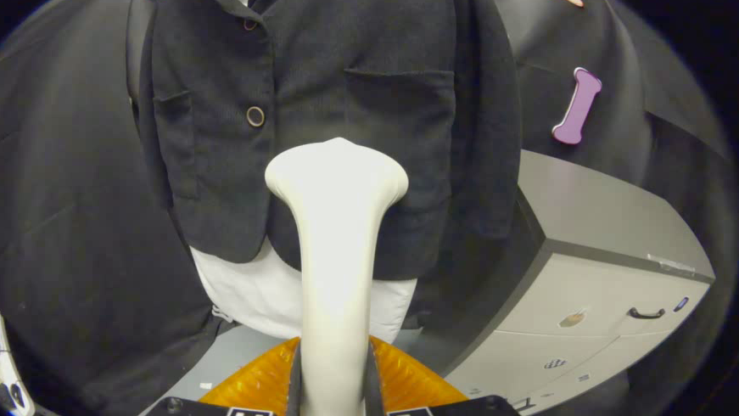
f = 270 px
How far back from the lens is the steamer at pixel <334, 261>?
(a) 6 centimeters (b) 12 centimeters
b
Who's farther from the camera here, the chest pocket at pixel <398, 116> or the white shirt at pixel <249, 295>?
(a) the white shirt (b) the chest pocket
a
How far away from the viewer does the round button at pixel <255, 116> sit?
(a) 48 centimeters (b) 23 centimeters
b
please estimate depth for the dark jacket at pixel <330, 91>
(a) 21 centimeters (b) 15 centimeters
a
The spot at <110, 205> and the spot at <512, 235>: which of them is farther from the lens?
(a) the spot at <512, 235> (b) the spot at <110, 205>
b
